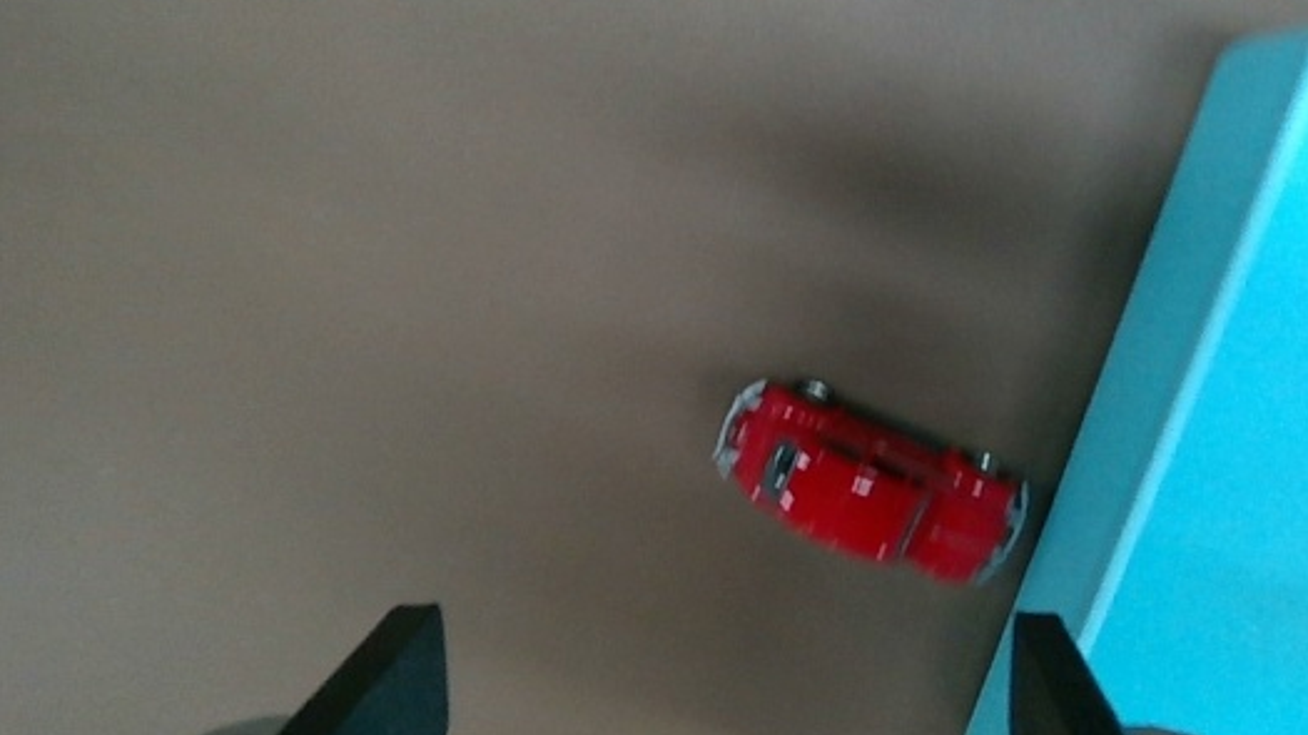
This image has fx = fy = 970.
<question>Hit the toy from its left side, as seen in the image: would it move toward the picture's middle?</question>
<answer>no</answer>
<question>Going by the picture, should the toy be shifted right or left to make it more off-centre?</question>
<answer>right</answer>
